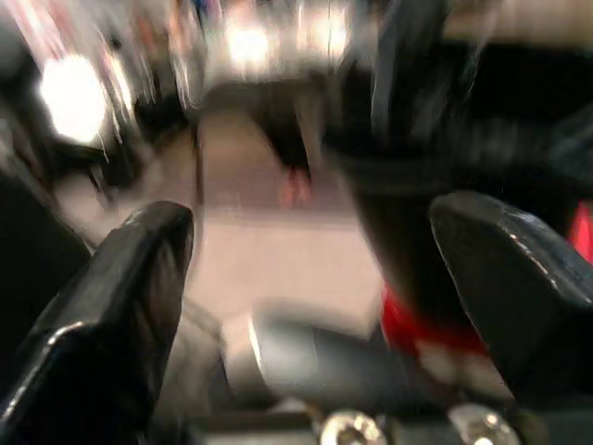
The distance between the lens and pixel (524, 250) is 68 mm.
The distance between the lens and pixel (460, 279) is 93 mm.
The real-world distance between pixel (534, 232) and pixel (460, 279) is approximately 26 mm.
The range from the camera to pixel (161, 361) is 74 mm.
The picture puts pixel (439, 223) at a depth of 99 mm.
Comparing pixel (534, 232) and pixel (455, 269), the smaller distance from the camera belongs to pixel (534, 232).
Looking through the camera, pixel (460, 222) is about 88 mm away.
